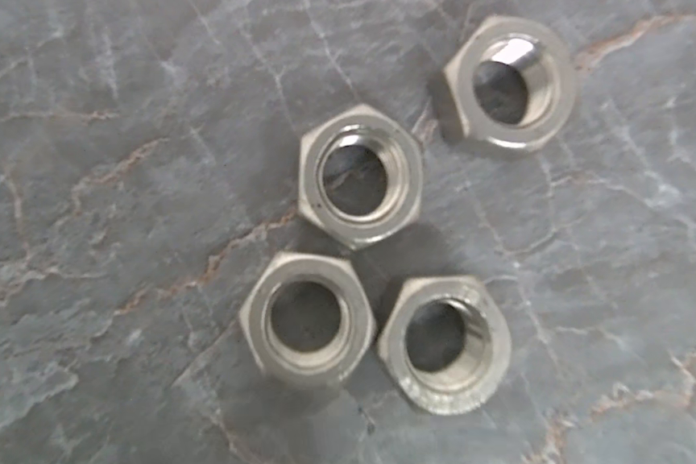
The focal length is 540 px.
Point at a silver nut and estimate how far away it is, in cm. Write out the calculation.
Pixel: (361, 126)
Endpoints: (360, 105), (360, 247)
Span in the image = 247 - 105 = 142 px
Physical span ≈ 2.5 cm
Distance from the camera = focal length × physical span / span in the image = 540 × 2.5 / 142 = 9.5 cm
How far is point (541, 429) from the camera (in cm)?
11.3
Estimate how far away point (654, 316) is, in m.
0.115
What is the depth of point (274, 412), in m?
0.112
